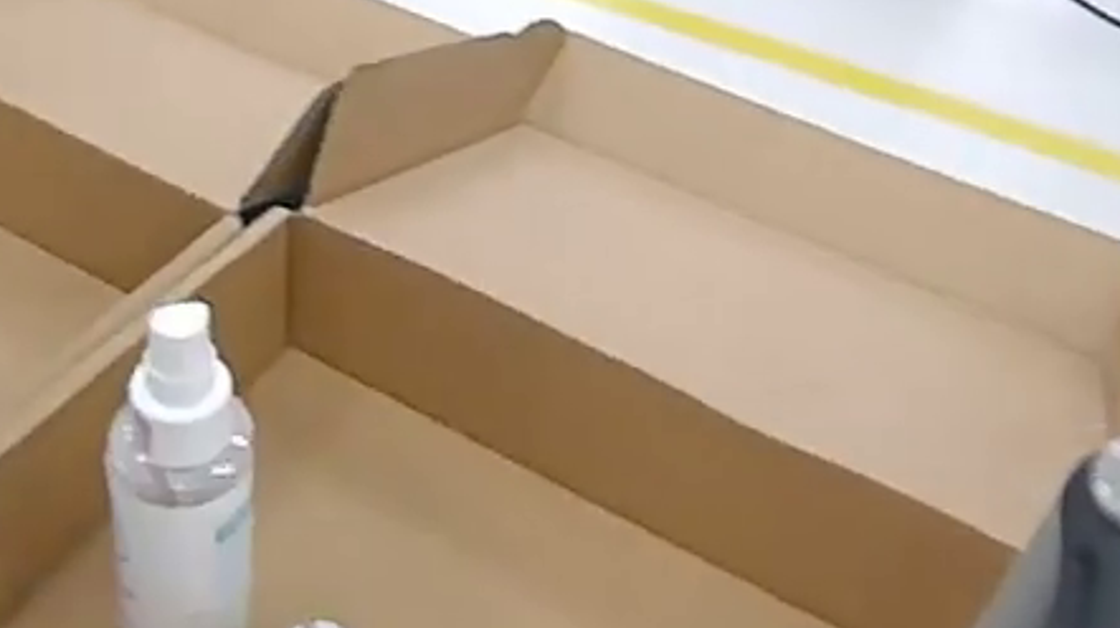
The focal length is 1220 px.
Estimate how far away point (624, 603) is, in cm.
41.9
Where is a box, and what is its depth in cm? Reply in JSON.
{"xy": [44, 97], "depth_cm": 50.6}
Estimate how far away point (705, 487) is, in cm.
42.7
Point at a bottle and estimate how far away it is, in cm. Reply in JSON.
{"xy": [181, 449], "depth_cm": 32.3}
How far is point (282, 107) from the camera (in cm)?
60.2
